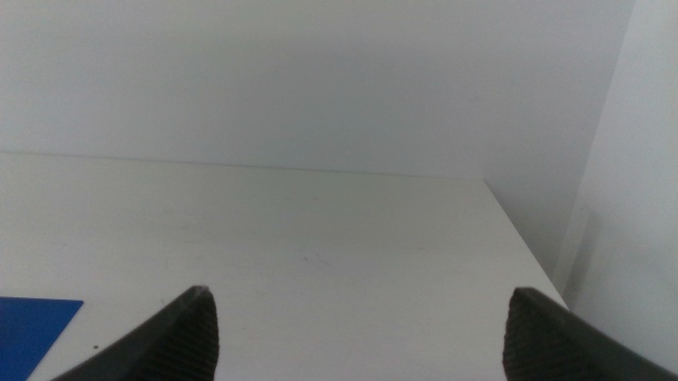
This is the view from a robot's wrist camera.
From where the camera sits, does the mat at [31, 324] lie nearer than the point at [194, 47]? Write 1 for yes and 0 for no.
1
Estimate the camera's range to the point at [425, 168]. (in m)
It's 0.673 m away.
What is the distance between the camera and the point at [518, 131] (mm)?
652 mm from the camera.
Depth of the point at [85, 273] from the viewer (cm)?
I'd estimate 41.7 cm.
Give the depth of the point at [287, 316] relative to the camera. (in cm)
Approximately 38.1 cm.
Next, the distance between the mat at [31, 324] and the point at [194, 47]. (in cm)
I get 37.9 cm.
